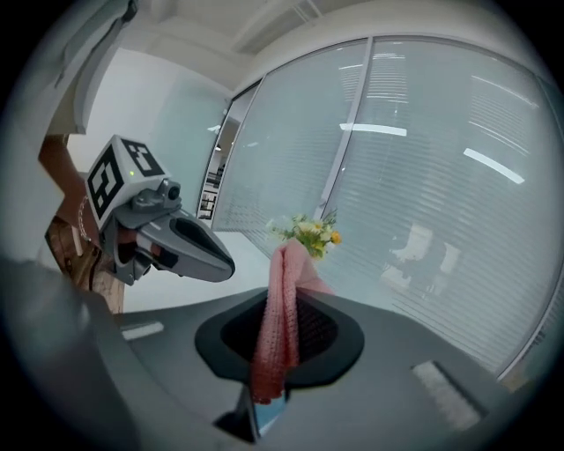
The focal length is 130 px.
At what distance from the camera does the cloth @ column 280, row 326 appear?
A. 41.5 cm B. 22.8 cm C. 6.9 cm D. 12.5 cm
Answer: C. 6.9 cm
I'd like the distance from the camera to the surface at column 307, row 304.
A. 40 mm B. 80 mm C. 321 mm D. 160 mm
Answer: B. 80 mm
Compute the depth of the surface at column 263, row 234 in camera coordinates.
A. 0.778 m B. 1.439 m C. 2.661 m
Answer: A. 0.778 m
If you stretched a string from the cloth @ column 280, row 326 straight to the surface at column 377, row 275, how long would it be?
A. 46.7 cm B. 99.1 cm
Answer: A. 46.7 cm
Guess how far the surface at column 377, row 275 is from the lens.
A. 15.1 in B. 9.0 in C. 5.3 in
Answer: A. 15.1 in
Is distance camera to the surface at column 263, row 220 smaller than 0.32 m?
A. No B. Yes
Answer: A. No
